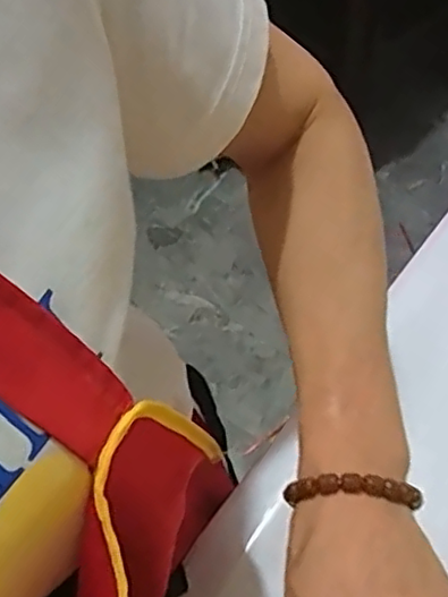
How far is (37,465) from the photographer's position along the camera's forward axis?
197 mm

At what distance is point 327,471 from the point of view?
299 mm

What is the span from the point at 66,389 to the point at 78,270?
0.117 feet

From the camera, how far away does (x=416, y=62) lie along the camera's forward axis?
77.25 inches

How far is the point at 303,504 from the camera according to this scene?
30.5 cm

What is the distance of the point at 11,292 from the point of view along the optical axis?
182 mm

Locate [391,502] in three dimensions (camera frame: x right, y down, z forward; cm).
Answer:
(7.3, 8.7, 30.1)

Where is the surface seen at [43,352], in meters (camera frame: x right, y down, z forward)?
(-0.049, 0.014, 0.193)

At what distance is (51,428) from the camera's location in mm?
200

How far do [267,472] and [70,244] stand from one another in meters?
0.265

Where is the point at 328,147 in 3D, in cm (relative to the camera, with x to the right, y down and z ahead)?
(5.3, -7.7, 34.0)

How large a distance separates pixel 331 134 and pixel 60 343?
20.1 cm

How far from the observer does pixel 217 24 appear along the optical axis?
26.1 cm

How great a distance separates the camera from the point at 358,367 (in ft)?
1.054

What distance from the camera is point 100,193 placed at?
218 millimetres

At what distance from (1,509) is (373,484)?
0.536 ft

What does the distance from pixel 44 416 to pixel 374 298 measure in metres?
0.191

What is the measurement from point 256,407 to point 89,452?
3.858ft
